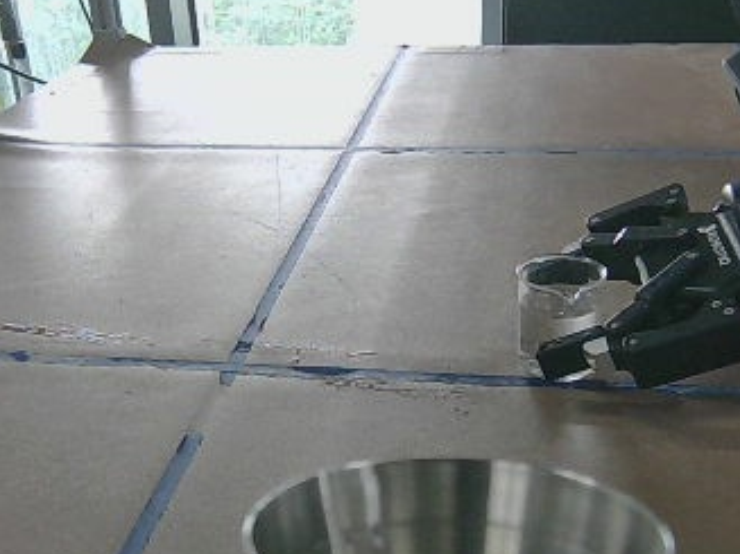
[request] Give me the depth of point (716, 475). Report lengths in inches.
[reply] Maybe 20.0 inches.
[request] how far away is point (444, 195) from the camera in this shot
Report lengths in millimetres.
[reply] Approximately 867 millimetres.
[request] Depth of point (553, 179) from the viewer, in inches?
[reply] 35.0 inches from the camera.
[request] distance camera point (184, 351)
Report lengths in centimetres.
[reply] Depth: 64.4 centimetres.
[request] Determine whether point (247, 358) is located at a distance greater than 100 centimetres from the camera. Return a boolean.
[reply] False
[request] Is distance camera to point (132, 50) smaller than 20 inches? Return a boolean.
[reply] False
